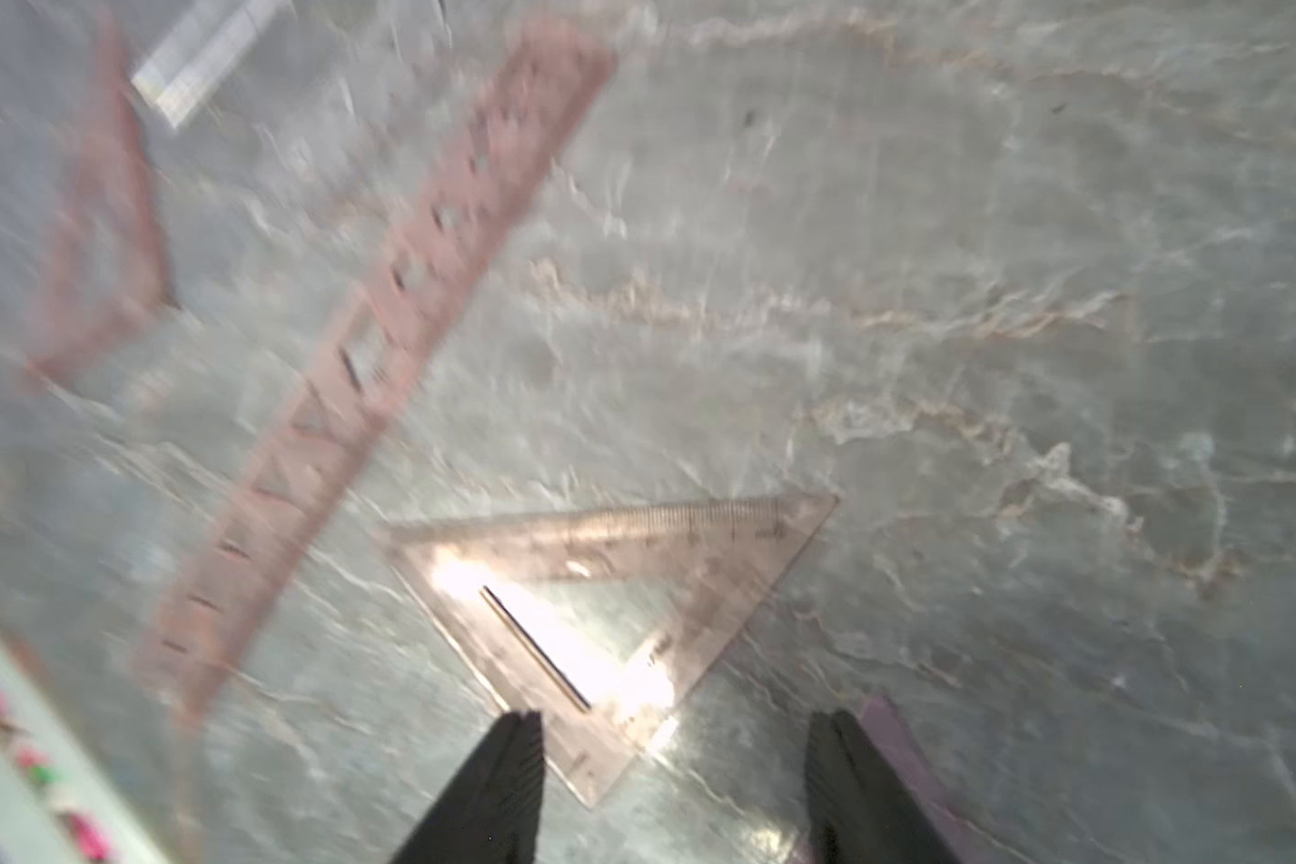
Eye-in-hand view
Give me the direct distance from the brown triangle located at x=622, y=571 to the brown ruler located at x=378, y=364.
Around 0.088m, point to point.
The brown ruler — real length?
Around 0.209m long.
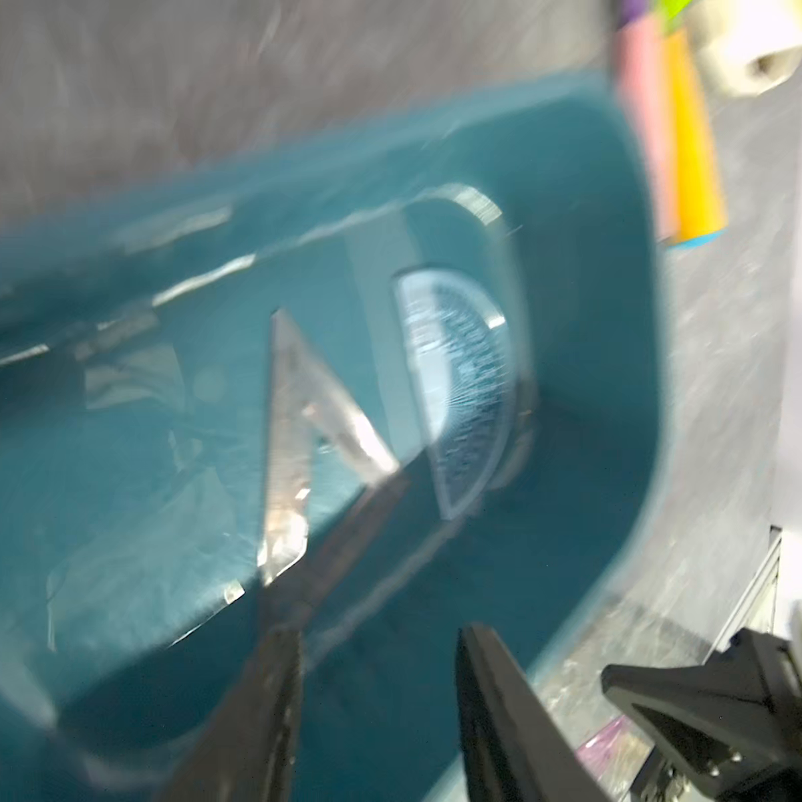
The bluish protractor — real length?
Around 0.100m long.
